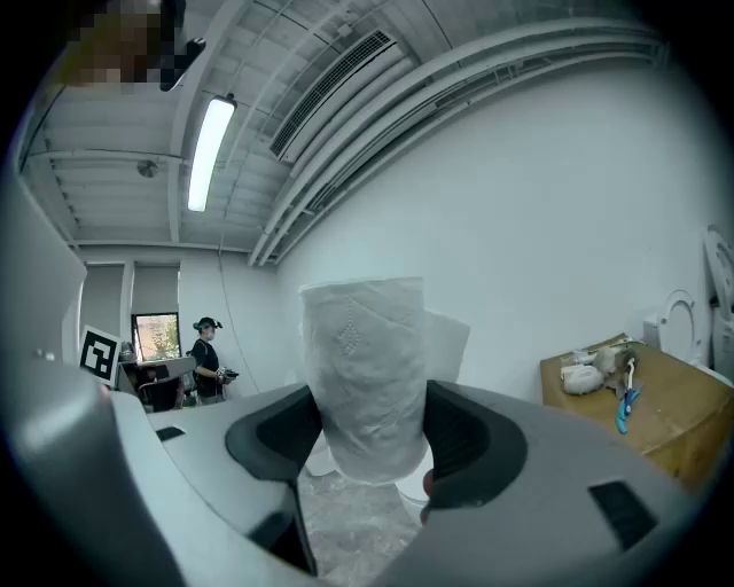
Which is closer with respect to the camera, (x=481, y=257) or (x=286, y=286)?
(x=481, y=257)

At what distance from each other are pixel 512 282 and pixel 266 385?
335.3 centimetres

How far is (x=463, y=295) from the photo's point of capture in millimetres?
1095

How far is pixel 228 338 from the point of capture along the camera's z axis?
87.03 inches

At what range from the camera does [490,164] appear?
0.908 metres

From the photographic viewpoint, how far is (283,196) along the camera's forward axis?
1.804m

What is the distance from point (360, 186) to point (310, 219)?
0.861 metres

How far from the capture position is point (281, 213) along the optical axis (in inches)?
72.83

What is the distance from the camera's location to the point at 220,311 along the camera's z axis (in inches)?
87.87

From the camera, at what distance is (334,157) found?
55.11 inches

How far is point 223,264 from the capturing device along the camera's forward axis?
2.417m

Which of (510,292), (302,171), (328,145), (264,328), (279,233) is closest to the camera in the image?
(510,292)

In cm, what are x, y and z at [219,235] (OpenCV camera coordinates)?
(-240.0, -93.1, 222.5)

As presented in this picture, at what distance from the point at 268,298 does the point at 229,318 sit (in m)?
0.760

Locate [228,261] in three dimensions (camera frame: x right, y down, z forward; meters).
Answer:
(-2.401, -0.536, 2.500)

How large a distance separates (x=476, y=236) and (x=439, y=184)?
0.520 m

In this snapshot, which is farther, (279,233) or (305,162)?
(279,233)

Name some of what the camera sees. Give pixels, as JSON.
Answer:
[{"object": "white toilet paper roll", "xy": [365, 360]}]
